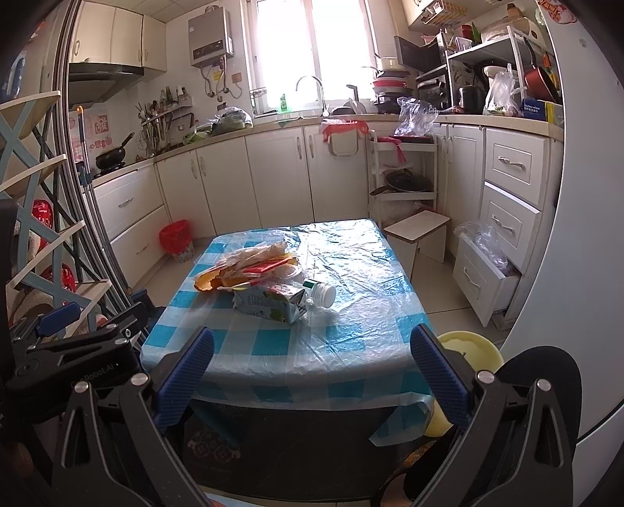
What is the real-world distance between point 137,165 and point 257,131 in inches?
34.05

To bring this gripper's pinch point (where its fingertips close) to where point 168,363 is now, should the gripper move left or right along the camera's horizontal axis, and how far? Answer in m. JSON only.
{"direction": "left", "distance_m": 0.058}

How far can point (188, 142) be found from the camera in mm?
1342

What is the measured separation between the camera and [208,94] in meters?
1.559

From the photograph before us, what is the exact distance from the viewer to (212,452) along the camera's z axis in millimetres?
505

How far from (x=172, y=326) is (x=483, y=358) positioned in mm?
720

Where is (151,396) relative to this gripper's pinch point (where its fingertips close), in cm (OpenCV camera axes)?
(-5.6, 1.0, -7.0)

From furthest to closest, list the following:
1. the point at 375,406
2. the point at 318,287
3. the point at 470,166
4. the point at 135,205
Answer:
the point at 135,205 → the point at 470,166 → the point at 318,287 → the point at 375,406

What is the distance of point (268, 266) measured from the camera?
41.0 cm

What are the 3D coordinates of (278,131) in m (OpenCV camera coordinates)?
(-0.205, -0.797, 1.304)

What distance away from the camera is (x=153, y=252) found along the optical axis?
4.668ft

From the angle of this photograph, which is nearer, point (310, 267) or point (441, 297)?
point (310, 267)

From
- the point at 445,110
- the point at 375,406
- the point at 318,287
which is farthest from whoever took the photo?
the point at 445,110

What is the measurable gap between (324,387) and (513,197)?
2.630 ft

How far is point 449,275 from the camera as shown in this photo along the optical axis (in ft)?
3.561

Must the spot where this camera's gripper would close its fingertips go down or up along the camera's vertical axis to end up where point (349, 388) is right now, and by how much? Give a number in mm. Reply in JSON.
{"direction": "down", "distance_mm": 150}

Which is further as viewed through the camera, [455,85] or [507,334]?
[455,85]

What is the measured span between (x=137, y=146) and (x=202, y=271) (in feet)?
6.747

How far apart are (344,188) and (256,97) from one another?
1188mm

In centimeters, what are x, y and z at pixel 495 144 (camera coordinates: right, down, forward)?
(65.6, -42.0, 59.4)

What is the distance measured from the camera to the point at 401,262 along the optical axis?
3.375ft

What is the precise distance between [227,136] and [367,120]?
0.879 metres

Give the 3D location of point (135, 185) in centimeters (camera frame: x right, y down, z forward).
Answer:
(-117.9, -51.5, 123.1)

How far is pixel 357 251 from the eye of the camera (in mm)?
564

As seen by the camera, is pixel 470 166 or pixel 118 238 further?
pixel 118 238

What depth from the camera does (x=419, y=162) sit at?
1302mm

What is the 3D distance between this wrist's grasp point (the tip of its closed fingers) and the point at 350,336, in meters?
0.233
